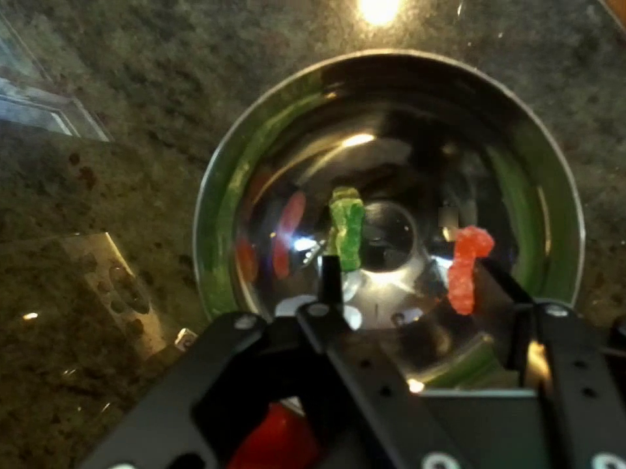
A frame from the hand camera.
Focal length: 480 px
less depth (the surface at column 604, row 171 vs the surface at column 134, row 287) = surface at column 604, row 171
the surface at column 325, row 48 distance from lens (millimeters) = 208
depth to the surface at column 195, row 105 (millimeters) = 220
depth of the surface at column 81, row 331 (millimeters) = 238
